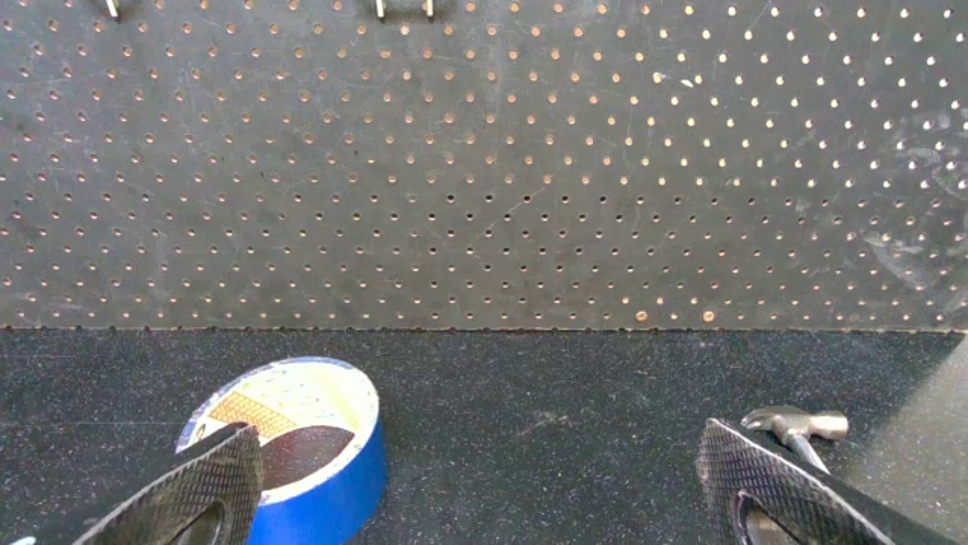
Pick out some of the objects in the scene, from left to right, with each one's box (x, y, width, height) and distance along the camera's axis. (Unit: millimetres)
1. black pegboard: [0, 0, 968, 330]; 330 mm
2. blue tape roll: [177, 357, 210, 188]; 220 mm
3. metal hammer: [741, 406, 108, 68]; 269 mm

